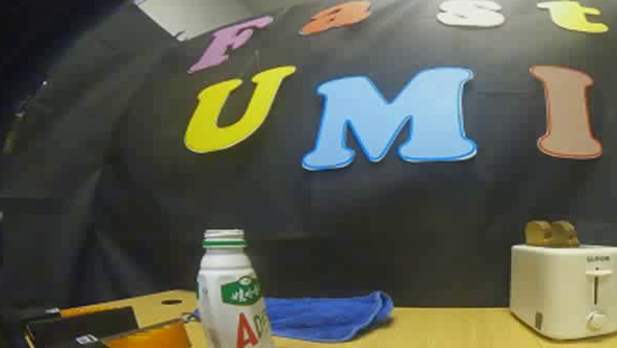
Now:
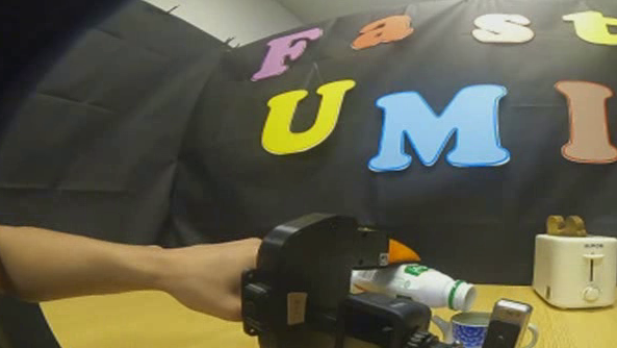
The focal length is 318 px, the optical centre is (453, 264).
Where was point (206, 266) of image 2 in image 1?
moved
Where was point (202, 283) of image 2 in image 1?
moved
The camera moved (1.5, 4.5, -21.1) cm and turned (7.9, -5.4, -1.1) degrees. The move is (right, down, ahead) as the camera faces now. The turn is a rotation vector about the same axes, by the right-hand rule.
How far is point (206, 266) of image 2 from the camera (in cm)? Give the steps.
In image 1: it moved, so can't triangulate
Estimated depth: about 18.1 cm
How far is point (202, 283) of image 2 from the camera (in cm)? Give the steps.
In image 1: it moved, so can't triangulate
Estimated depth: about 17.8 cm
